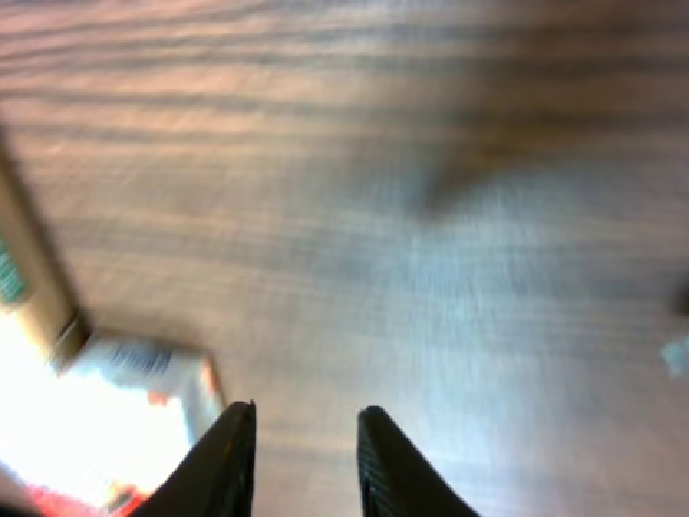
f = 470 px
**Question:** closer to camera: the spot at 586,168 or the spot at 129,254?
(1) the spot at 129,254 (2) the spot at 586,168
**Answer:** 2

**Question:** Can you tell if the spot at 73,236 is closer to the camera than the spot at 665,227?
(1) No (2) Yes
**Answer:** 1

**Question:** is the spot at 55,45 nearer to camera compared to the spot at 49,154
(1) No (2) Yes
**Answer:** 2

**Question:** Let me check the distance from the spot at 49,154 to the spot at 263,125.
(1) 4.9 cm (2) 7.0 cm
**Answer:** 2

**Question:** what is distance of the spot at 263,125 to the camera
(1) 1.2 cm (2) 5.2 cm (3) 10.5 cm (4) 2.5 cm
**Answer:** 3

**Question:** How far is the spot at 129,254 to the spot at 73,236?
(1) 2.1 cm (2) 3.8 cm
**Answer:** 1

